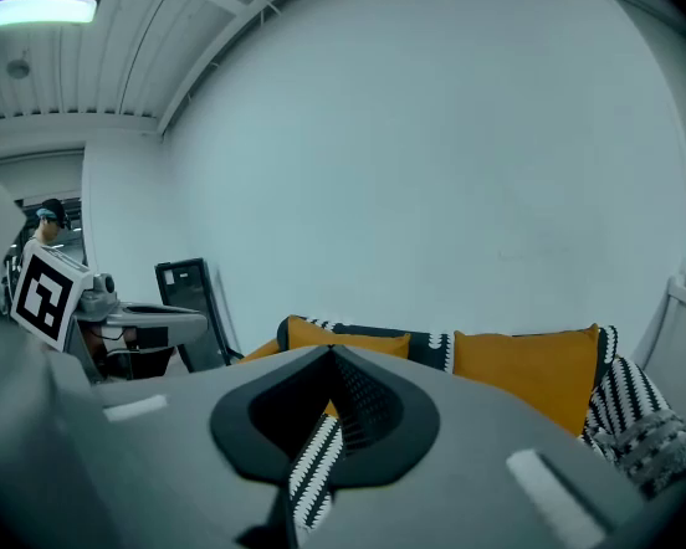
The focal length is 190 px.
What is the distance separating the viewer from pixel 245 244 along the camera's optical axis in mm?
1057

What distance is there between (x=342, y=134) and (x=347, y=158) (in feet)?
0.334

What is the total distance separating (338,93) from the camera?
56.1 centimetres

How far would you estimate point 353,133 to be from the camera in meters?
0.594

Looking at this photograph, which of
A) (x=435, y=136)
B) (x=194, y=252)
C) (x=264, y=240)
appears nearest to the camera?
(x=435, y=136)

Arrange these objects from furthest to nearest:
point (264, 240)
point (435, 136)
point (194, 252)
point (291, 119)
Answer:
1. point (194, 252)
2. point (264, 240)
3. point (291, 119)
4. point (435, 136)

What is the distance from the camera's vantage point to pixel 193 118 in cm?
105.5

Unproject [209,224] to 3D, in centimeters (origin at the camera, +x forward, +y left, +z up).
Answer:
(122.2, 103.0, 37.7)

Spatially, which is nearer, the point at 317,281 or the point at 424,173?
the point at 424,173

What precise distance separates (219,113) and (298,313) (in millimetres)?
1479

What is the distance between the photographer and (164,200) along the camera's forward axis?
147.5 centimetres

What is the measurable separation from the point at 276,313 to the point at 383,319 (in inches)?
25.69

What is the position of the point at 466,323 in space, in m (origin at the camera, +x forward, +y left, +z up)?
(0.598, -0.440, -0.179)

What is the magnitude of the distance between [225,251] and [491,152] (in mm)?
1521

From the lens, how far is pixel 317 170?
0.708 m

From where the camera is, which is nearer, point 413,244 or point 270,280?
point 413,244

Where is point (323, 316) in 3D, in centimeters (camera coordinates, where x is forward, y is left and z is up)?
(90.2, 9.3, -20.4)

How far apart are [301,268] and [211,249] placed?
942mm

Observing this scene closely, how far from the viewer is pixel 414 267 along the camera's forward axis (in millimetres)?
641

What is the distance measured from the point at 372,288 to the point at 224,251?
109.3cm

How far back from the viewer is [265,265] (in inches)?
39.88

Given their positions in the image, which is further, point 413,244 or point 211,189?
point 211,189

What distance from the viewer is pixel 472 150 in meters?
0.442
